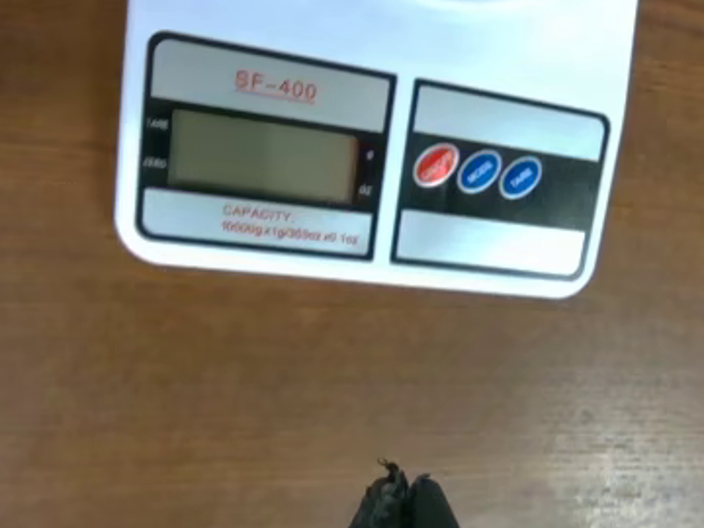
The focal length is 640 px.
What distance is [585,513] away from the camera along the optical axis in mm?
233

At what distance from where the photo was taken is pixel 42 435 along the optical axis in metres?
0.195

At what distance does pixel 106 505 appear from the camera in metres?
0.199

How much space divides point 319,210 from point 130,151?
0.176ft

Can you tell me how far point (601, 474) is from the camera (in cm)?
23.4

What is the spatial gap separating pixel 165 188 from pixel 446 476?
0.134 m

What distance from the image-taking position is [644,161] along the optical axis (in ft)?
0.759

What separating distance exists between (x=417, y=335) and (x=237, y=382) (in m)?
0.061

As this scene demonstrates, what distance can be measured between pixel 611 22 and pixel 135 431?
7.81 inches

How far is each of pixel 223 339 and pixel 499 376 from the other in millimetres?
96

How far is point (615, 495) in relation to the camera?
0.773ft

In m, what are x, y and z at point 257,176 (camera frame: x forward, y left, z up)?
(0.186, 0.027, 0.025)

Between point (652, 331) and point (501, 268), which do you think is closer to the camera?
point (501, 268)

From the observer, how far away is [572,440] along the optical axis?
231 millimetres

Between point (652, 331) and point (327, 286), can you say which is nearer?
point (327, 286)

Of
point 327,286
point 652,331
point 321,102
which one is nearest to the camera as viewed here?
point 321,102

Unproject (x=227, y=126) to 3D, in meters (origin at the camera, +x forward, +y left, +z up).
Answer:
(0.182, 0.034, 0.038)

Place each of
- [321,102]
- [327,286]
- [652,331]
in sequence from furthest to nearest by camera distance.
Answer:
[652,331], [327,286], [321,102]

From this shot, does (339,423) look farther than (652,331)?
No

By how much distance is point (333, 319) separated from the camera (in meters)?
0.211

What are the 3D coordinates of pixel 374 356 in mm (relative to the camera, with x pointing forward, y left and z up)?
(214, -8, -31)

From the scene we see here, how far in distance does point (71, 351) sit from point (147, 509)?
0.179 ft

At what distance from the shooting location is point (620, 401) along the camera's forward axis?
0.767ft
